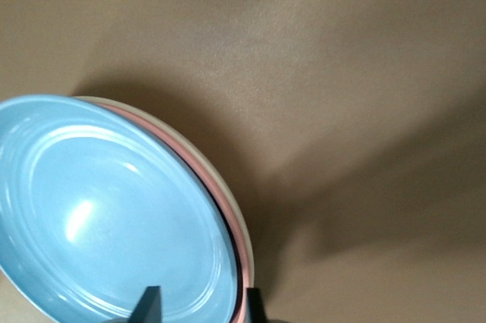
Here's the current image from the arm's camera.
Along the direction of approach, how far does the blue plate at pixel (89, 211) lie ahead of the tips (cm)? Roughly is fine. Number only.
6

Which way is the blue plate from the fingertips, left or right, and how far (cm)? Roughly is fine. Number only. Positive means right.
-8

